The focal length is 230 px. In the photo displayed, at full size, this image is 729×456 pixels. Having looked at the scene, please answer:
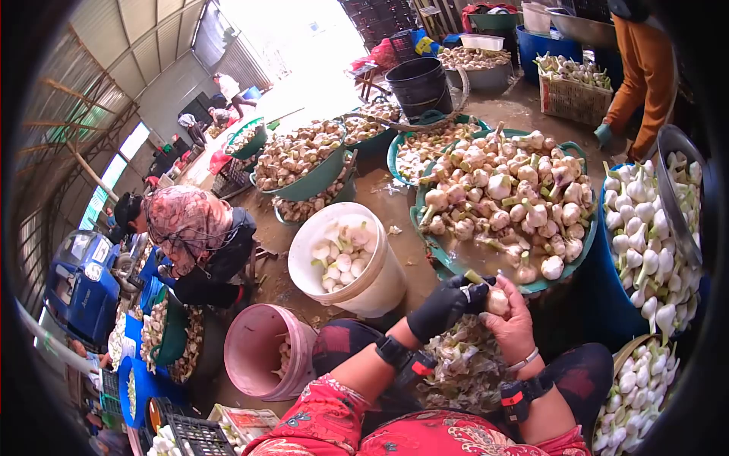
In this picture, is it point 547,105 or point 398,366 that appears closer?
point 398,366

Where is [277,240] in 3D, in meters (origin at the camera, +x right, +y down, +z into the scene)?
(-0.531, 0.126, 1.386)

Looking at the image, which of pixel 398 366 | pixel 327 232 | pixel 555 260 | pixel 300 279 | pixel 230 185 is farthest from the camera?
pixel 230 185

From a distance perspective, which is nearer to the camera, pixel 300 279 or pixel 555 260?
pixel 555 260

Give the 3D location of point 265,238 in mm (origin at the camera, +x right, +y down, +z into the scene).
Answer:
(-642, 122, 1434)

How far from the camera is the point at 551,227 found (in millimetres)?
390

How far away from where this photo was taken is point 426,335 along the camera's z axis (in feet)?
1.01

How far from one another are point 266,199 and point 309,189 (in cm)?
77.1

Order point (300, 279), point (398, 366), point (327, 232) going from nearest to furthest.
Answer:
point (398, 366), point (300, 279), point (327, 232)

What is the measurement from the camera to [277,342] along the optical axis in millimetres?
785

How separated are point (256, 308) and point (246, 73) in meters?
9.53

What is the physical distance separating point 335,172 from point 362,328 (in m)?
0.80

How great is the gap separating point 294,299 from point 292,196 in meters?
0.52

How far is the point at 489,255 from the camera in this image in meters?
0.47

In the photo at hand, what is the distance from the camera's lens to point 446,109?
1.14 metres

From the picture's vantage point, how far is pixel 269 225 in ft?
4.96

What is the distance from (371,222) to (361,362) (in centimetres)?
50.9

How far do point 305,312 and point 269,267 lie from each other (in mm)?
427

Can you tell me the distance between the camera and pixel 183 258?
846mm

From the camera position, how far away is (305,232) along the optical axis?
0.77m

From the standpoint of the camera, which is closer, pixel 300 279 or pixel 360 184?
pixel 300 279

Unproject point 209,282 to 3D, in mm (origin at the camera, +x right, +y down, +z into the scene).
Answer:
(-782, 319, 975)

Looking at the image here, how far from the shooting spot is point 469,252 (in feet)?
1.66
